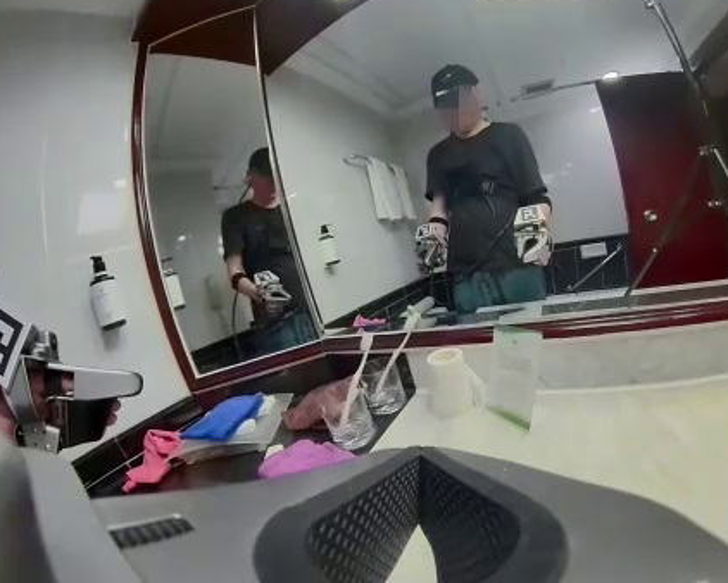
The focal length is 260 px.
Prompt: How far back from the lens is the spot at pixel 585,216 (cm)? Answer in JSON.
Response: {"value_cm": 161.7}

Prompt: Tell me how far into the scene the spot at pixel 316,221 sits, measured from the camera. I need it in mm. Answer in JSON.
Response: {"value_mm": 1120}

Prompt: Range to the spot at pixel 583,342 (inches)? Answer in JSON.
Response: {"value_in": 11.9}

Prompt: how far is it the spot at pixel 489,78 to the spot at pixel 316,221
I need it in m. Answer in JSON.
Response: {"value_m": 1.680}

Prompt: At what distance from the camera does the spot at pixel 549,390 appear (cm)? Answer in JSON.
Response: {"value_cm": 34.8}

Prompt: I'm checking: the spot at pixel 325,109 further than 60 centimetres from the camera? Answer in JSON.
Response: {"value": true}

